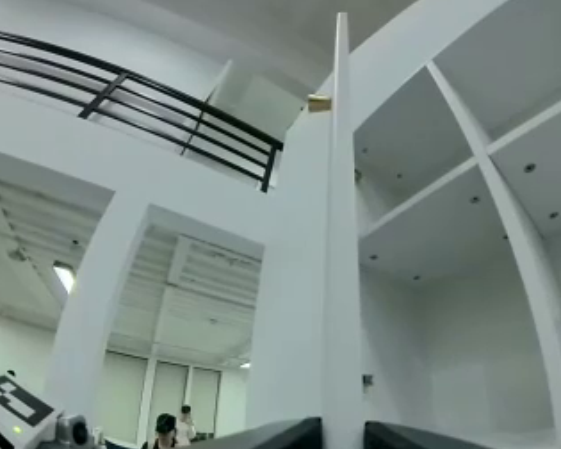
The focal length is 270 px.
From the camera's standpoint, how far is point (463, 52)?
16.57 inches

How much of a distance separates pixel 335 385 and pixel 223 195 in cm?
183.0

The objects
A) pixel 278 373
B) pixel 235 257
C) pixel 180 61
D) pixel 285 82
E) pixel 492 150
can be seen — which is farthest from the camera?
pixel 285 82

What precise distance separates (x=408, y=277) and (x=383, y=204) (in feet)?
0.673

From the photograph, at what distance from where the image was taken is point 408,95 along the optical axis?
515 millimetres

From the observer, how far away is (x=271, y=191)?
2.378 metres

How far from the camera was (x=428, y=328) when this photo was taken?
17.97 inches

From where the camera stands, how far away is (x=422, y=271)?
46.5 cm

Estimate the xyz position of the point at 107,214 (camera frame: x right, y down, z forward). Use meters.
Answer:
(-0.949, -0.086, 1.446)

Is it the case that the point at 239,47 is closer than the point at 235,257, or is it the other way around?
the point at 235,257

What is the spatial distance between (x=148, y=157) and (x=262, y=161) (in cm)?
105.5

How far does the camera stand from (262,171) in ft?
8.038

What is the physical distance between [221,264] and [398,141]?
2.091m

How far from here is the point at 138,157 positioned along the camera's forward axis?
5.572 feet

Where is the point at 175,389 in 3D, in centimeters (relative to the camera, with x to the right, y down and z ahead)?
(-258.1, 358.3, 539.9)

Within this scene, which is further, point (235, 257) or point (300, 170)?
point (235, 257)

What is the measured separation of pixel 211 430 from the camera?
5.320 meters

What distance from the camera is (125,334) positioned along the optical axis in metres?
4.215

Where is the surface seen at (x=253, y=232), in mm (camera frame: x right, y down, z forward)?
(-178, 51, 1836)

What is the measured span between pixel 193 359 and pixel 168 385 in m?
1.149

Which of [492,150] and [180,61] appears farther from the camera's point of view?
[180,61]

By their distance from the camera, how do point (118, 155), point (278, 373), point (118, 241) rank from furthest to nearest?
point (118, 155) > point (118, 241) > point (278, 373)

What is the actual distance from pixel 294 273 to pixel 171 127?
1.757 metres
